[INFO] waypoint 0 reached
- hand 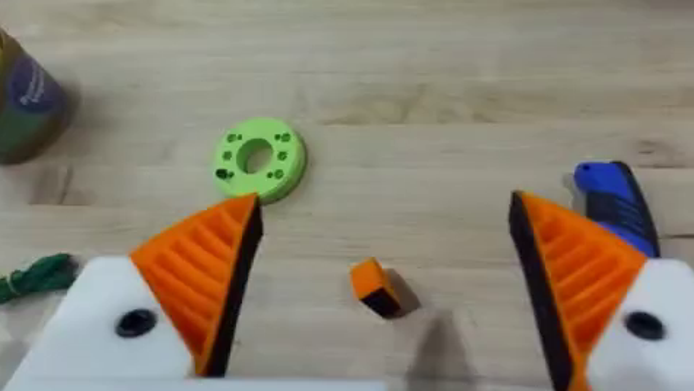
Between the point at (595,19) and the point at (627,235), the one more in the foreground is the point at (627,235).
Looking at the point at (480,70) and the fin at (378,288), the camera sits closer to the fin at (378,288).
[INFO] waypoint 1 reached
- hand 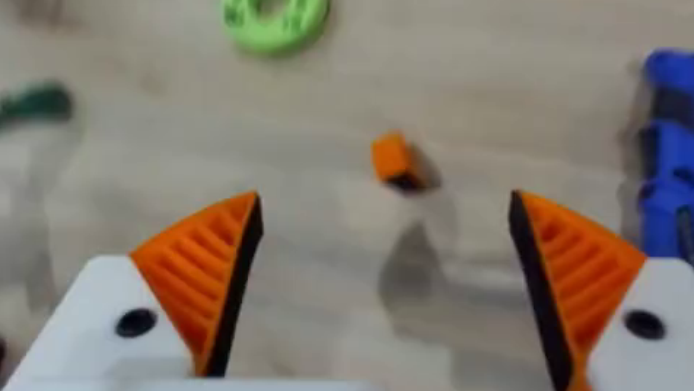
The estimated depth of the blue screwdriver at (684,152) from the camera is 33 centimeters.
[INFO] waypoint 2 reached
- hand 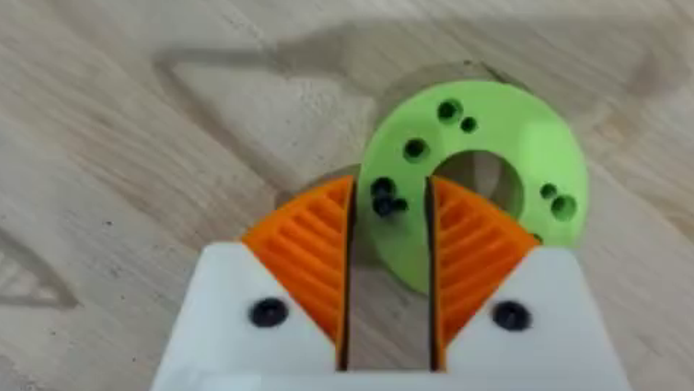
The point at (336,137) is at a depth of 22 centimeters.
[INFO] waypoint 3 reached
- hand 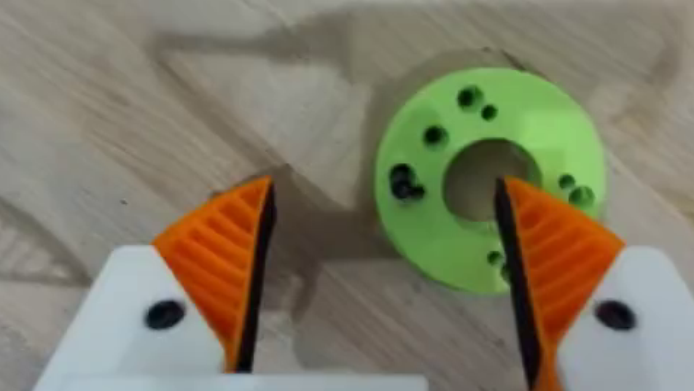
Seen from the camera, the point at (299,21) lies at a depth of 21 centimeters.
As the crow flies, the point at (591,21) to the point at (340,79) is 10 centimeters.
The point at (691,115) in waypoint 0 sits 44 centimeters from the camera.
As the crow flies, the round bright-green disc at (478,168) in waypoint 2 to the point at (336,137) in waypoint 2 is 6 centimeters.
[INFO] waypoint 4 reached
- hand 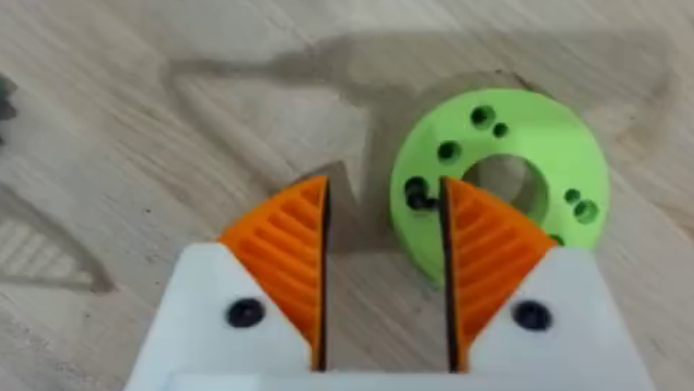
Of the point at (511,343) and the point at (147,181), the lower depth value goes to the point at (511,343).
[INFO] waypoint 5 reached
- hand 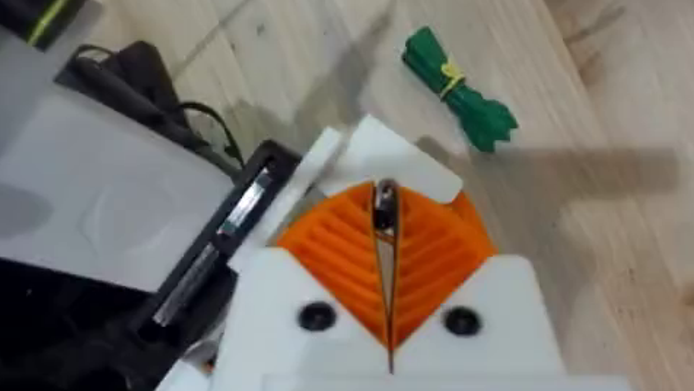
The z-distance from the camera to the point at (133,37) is 45 centimeters.
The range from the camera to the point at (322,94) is 41 centimeters.
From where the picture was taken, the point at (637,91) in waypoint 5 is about 35 centimeters away.
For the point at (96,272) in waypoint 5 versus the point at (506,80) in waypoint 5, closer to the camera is the point at (96,272) in waypoint 5.
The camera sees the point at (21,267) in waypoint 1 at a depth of 49 centimeters.
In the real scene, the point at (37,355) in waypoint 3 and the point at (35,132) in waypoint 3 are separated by 10 centimeters, point to point.
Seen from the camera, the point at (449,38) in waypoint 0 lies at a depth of 53 centimeters.
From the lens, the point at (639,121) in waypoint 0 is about 45 centimeters away.
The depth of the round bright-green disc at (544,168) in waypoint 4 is 21 centimeters.
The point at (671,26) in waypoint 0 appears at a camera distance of 47 centimeters.
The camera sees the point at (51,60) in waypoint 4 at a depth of 23 centimeters.
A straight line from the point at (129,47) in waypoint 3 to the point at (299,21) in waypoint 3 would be 7 centimeters long.
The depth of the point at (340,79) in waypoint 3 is 21 centimeters.
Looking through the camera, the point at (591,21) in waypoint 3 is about 21 centimeters away.
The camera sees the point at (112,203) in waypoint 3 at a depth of 23 centimeters.
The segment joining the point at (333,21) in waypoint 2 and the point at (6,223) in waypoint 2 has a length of 16 centimeters.
